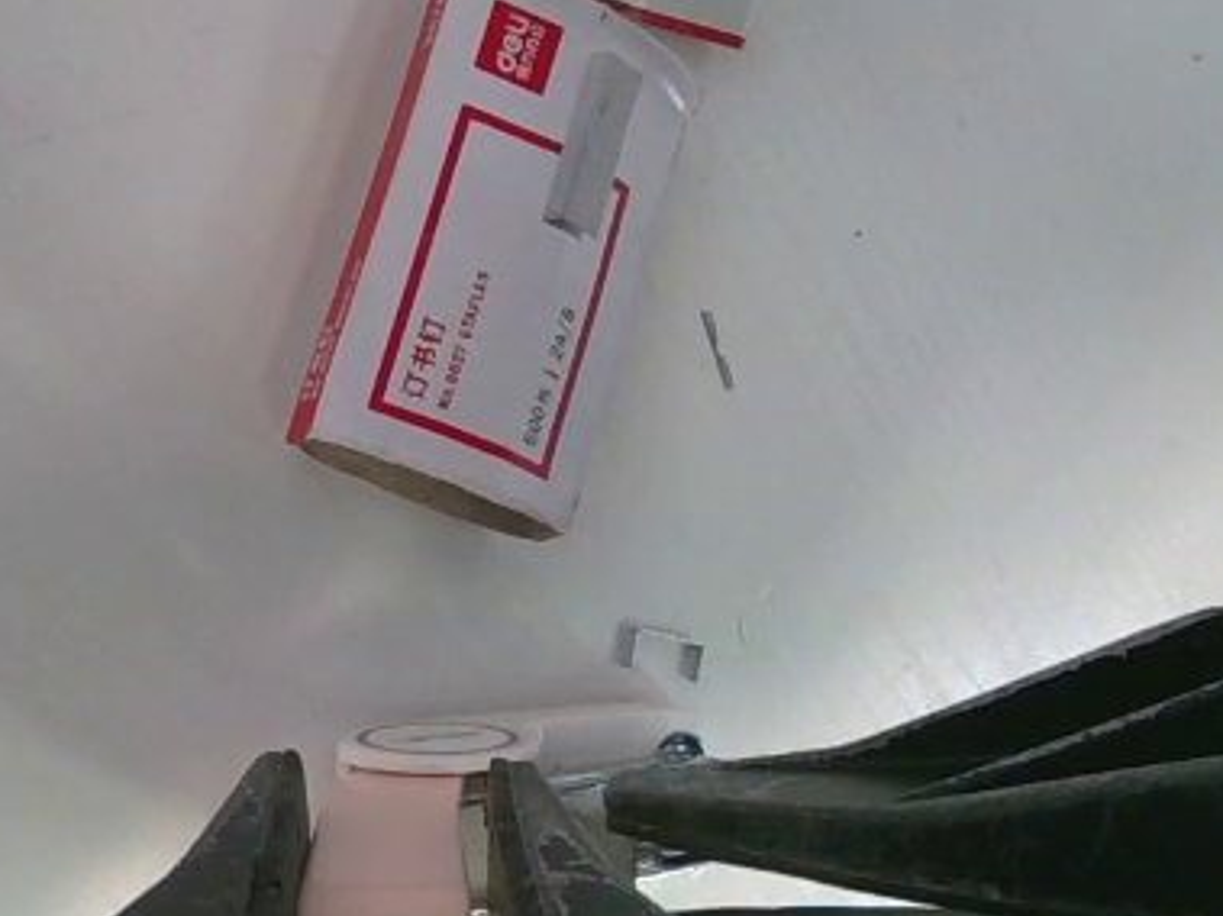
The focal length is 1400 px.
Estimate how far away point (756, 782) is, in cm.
15.9
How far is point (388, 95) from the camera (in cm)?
18.8
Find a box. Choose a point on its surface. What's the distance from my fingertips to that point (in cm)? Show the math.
Where the fingertips would meet: pixel (401, 790), depth ≈ 14.9 cm
Box: pixel (546, 101), depth ≈ 18.1 cm
Forward = object depth - fingertip depth = 18.1 - 14.9 = 3.2 cm
Right of the fingertips ≈ 1.8 cm
Down from the fingertips ≈ -8.6 cm
Total distance = √(forward² + right² + down²) = √(3.2² + 1.8² + (-8.6)²) = 9.4 cm
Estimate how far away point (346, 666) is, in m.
0.188
